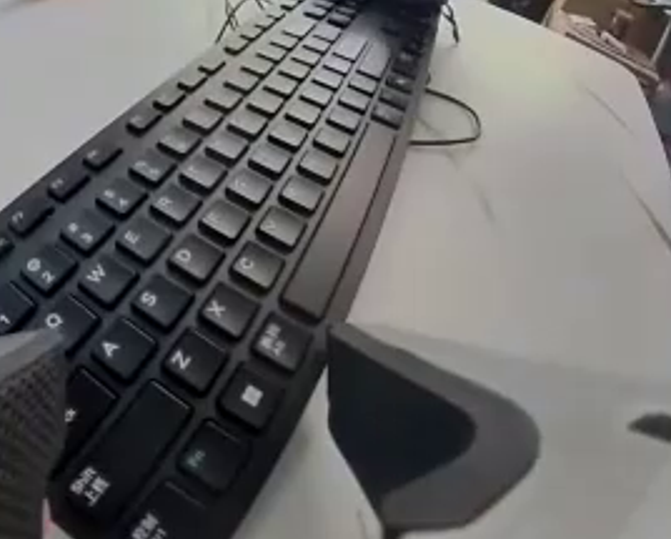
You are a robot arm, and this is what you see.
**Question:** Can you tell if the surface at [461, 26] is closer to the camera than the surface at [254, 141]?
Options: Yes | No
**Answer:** No

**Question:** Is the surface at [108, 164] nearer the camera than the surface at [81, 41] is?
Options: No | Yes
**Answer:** Yes

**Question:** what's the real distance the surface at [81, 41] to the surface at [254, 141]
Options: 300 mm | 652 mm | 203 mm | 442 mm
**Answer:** 203 mm

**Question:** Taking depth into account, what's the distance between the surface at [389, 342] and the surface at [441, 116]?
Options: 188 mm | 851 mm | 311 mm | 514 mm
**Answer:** 188 mm

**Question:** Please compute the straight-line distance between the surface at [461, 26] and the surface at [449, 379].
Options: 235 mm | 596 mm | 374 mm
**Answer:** 374 mm

